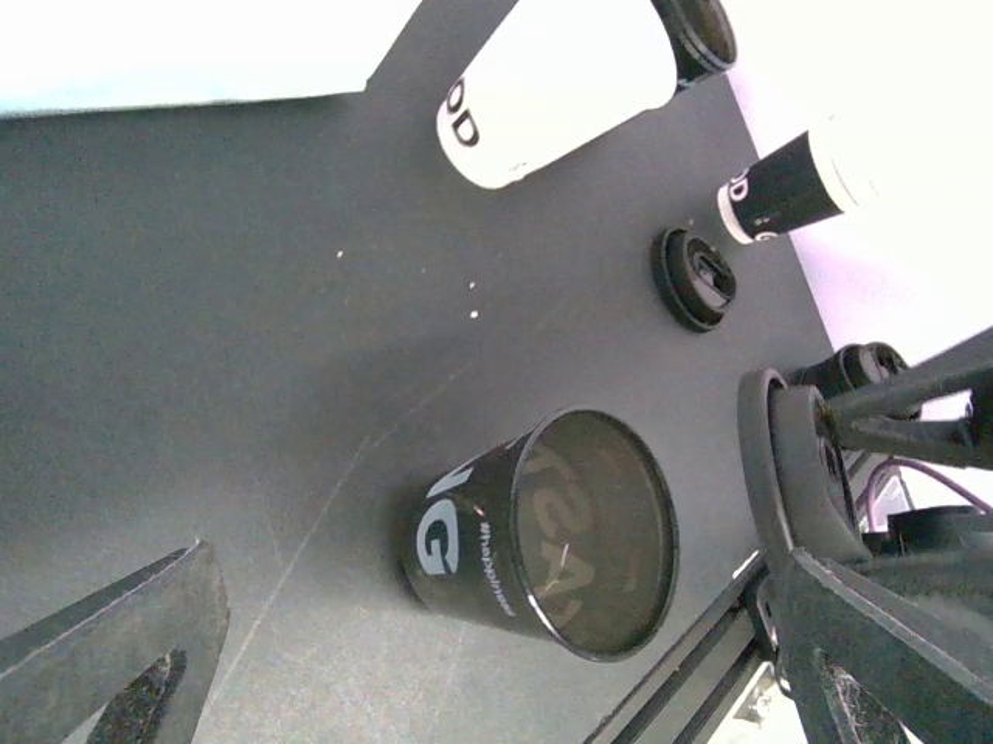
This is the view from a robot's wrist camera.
I need to know which of the lid seen at (694, 278) and the cup seen at (543, 538) is farther from the camera. The lid is further away.
What does the cup seen at (543, 538) measure across? Something like 0.10 m.
